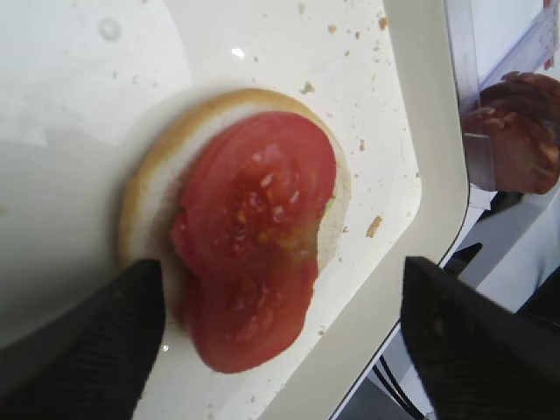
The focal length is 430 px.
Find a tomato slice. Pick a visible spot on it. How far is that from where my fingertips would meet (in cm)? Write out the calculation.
Where the fingertips would meet: pixel (284, 289), depth ≈ 12.1 cm
Tomato slice: pixel (255, 197), depth ≈ 13.0 cm
Ahead = object depth - fingertip depth = 13.0 - 12.1 = 0.9 cm
Right of the fingertips ≈ -0.9 cm
Down from the fingertips ≈ -2.6 cm
Distance = sqrt(ahead^2 + right^2 + down^2) = sqrt(0.9^2 + (-0.9)^2 + (-2.6)^2) = 2.9 cm
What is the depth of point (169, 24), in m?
0.127
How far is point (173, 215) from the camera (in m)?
0.126
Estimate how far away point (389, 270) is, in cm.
24.0
